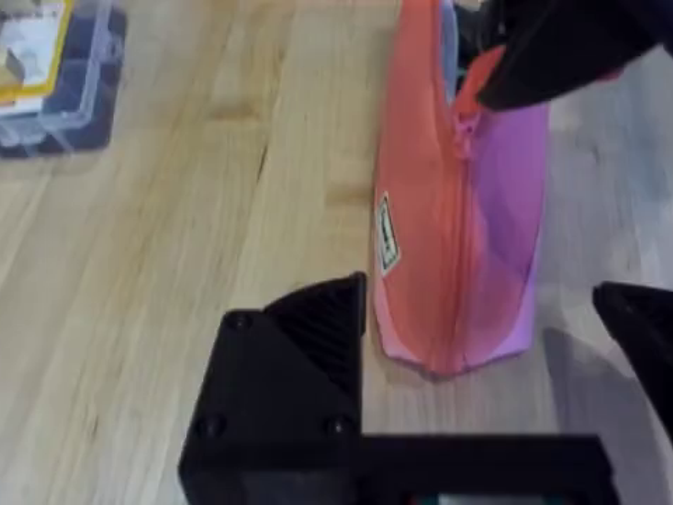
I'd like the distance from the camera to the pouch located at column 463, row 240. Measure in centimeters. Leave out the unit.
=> 20.1
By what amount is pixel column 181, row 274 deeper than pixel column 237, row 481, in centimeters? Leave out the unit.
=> 18.7
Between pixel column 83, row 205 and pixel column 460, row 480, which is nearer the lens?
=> pixel column 460, row 480
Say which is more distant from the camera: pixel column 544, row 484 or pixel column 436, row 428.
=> pixel column 436, row 428
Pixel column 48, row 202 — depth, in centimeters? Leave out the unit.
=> 33.8
